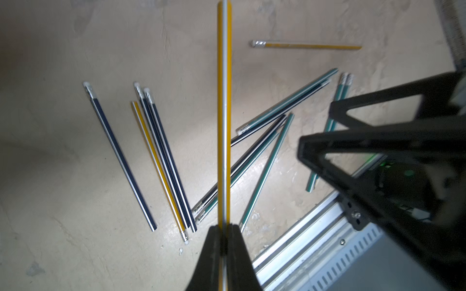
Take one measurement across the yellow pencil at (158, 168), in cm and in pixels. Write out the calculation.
Real span ≈ 18.4 cm
Edge pixels: (133, 101), (187, 243)
Apparent span = √((187 − 133)² + (243 − 101)²) = 152 px
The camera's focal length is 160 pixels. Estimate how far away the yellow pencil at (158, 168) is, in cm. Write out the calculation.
Distance = focal length × real span ÷ apparent span = 160 × 18.4 ÷ 152 = 19.4 cm
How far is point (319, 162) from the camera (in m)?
0.10
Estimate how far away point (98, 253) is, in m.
0.20
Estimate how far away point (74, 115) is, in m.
0.18
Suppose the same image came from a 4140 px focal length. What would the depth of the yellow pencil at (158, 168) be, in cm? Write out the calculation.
Distance = focal length × real span ÷ apparent span = 4140 × 18.4 ÷ 152 = 501.2 cm
